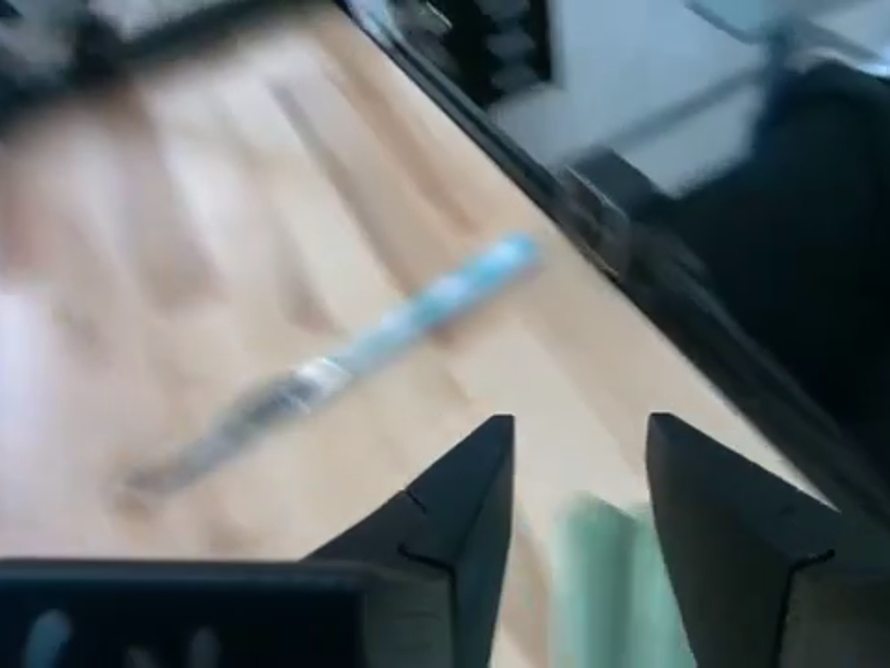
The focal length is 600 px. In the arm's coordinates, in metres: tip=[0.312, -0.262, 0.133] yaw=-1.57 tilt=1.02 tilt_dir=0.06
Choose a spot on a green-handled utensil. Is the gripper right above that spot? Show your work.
Green-handled utensil: at (605, 576)
Spot straight below the gripper: (604, 625)
Error right in the image ≈ 0.001 m
Error up in the image ≈ 0.017 m
Image right, in the arm's axes = (cos(yaw), sin(yaw)) = (cos(-1.57), sin(-1.57)) = (0.001, -1.000)
Image up, in the arm's axes = (-sin(yaw), cos(yaw)) = (1.000, 0.001)
Move = error right × image right + error up × image up = 0.001 × (0.001, -1.000) + 0.017 × (1.000, 0.001) = (0.017, -0.001) m
Target = tip + move = (0.312, -0.262) + (0.017, -0.001) = (0.329, -0.263) m
Distance to move = √(0.017² + (-0.001)²) = 0.017 m
Lined up (within 0.02 m)? 0.017 < 0.02, so yes
